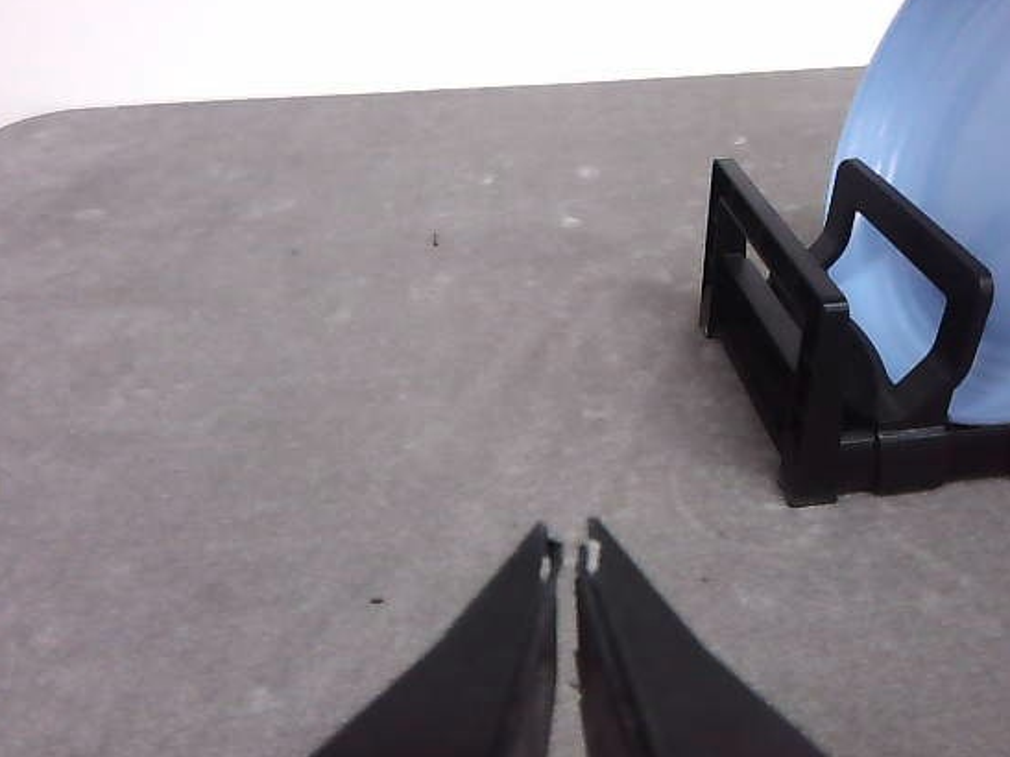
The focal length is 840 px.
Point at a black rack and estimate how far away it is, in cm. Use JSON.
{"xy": [852, 431], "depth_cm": 28.5}
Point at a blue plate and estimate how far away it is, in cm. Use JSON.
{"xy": [992, 108], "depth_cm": 32.8}
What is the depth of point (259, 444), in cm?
32.5
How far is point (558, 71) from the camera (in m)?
0.699
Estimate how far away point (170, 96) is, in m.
0.685
